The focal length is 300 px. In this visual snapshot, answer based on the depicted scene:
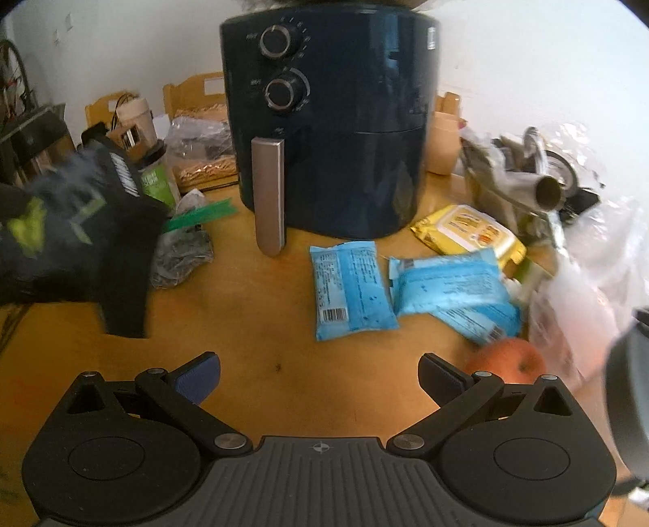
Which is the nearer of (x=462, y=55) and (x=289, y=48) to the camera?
(x=289, y=48)

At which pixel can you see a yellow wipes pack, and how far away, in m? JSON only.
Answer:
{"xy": [471, 231], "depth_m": 0.339}

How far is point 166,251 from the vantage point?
13.82 inches

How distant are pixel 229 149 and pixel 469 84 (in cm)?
49.7

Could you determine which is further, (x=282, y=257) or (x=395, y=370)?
(x=282, y=257)

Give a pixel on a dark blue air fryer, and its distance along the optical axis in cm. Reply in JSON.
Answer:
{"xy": [329, 122], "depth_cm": 26.6}

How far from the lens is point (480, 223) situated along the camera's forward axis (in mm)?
341

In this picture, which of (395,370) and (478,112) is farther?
(478,112)

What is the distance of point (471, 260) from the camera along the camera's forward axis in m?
0.301

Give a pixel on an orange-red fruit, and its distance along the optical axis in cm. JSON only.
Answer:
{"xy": [507, 359], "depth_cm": 20.4}

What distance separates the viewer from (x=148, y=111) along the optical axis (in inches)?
13.65

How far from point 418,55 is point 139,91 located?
105.8 centimetres

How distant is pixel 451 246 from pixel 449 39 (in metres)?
0.443

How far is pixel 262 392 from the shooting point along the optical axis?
0.855 feet

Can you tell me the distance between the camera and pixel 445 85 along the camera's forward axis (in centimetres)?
47.8

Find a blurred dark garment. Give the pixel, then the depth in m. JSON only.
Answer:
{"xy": [81, 227], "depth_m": 0.152}

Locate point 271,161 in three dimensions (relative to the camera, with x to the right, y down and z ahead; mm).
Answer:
(-46, -113, 268)

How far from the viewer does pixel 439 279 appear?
0.298m

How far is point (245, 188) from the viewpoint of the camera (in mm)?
404

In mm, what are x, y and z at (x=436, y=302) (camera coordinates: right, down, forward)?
(115, 20, 287)

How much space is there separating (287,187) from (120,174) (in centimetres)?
20.4
